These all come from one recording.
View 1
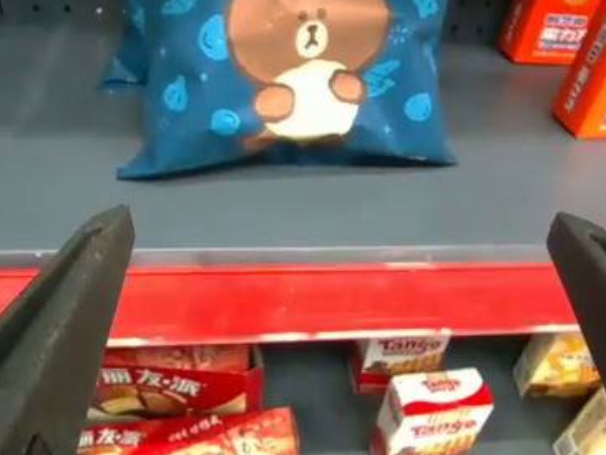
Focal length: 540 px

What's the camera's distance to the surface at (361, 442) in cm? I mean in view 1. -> approx. 64.1 centimetres
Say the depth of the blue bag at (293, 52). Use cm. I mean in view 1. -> approx. 30.0 centimetres
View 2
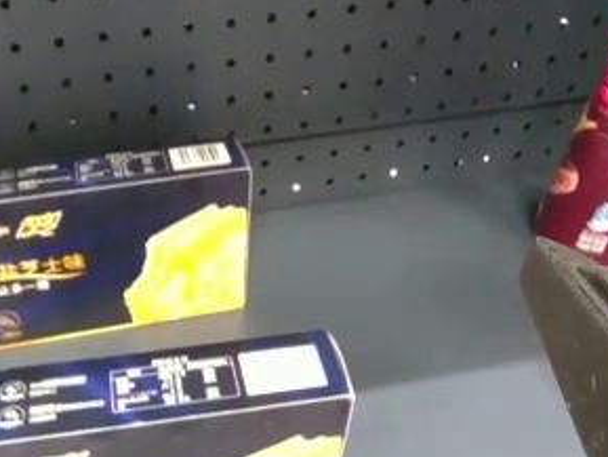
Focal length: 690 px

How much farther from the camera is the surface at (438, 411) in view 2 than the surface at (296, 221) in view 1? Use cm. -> 8.8 centimetres
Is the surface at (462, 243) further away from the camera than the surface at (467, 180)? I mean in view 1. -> no
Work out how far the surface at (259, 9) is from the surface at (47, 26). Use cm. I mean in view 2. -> approx. 12.0 centimetres
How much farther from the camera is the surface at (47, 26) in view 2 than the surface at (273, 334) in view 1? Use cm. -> 9.3 centimetres
